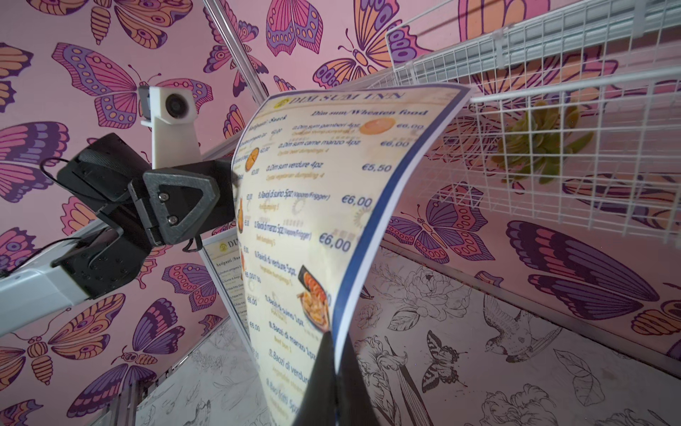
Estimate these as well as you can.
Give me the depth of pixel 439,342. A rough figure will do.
43cm
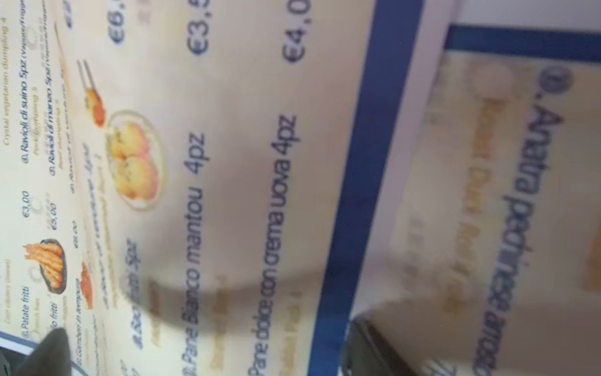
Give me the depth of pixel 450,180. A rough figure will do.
8cm
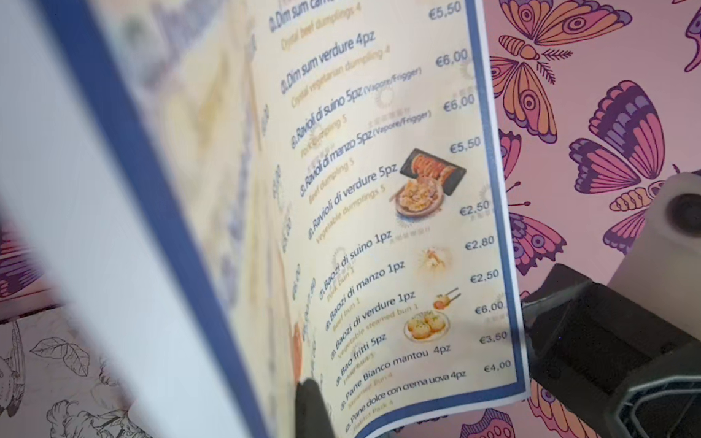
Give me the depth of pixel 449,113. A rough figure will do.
17cm
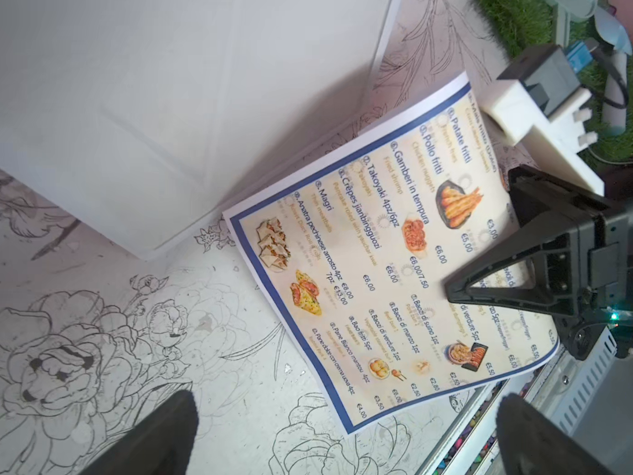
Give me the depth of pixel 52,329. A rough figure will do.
23cm
